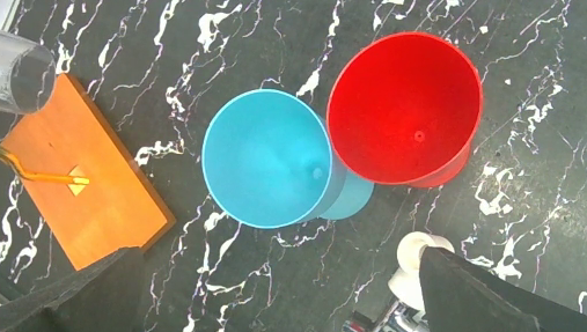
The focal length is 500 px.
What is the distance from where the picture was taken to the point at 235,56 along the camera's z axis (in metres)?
0.499

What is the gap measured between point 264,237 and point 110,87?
0.241 m

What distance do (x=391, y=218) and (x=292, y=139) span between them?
123 millimetres

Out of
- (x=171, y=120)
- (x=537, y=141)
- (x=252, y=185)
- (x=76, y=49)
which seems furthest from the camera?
(x=76, y=49)

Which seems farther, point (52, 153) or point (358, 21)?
point (52, 153)

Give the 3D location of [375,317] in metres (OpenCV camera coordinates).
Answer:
(0.071, 0.132, 0.431)

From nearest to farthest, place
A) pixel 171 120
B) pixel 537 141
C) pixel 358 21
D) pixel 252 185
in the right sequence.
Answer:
pixel 252 185 < pixel 537 141 < pixel 358 21 < pixel 171 120

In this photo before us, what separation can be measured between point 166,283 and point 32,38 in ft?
1.093

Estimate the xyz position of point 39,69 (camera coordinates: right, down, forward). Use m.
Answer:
(-0.164, -0.062, 0.324)

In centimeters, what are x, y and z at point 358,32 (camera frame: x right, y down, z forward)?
(5.8, -11.9, 46.0)

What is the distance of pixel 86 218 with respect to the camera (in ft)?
1.695

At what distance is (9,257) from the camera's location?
57.5 centimetres

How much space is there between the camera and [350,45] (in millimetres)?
461

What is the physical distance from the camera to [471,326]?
0.107 m

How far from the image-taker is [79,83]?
0.553 meters

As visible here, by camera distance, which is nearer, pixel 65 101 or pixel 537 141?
pixel 537 141

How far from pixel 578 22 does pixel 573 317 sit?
0.385 metres

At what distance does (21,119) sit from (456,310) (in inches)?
22.33

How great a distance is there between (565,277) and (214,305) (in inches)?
12.13

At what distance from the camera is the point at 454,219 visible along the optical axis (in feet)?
1.371

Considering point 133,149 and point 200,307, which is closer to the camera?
point 200,307

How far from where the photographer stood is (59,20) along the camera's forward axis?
0.578 metres

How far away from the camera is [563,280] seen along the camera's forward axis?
38.7 centimetres
